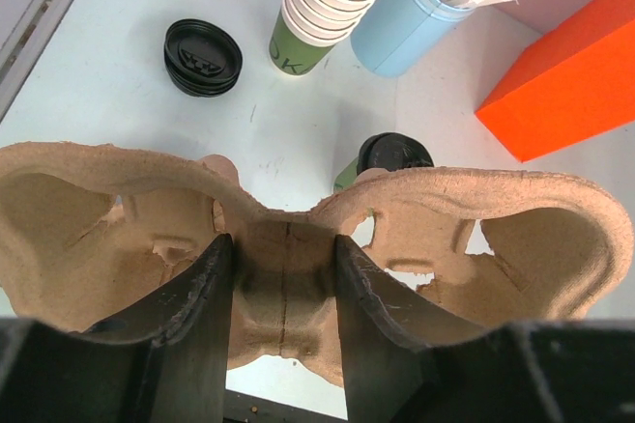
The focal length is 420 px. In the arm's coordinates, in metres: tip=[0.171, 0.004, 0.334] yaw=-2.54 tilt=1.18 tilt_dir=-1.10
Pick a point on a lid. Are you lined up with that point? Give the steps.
Lid: pixel (201, 50)
Going straight down, the gripper lands at: (285, 242)
Error right in the image ≈ -0.012 m
Error up in the image ≈ 0.274 m
Image right, in the arm's axes = (cos(yaw), sin(yaw)) = (cos(-2.54), sin(-2.54)) = (-0.824, -0.566)
Image up, in the arm's axes = (-sin(yaw), cos(yaw)) = (0.566, -0.824)
Move = error right · image right + error up · image up = -0.012 · (-0.824, -0.566) + 0.274 · (0.566, -0.824) = (0.165, -0.219) m
New position = tip + move = (0.171, 0.004) + (0.165, -0.219) = (0.336, -0.215) m
Distance to move = √(0.165² + (-0.219)²) = 0.274 m
Lined up (within 0.02 m)? 0.274 ≥ 0.02, so no
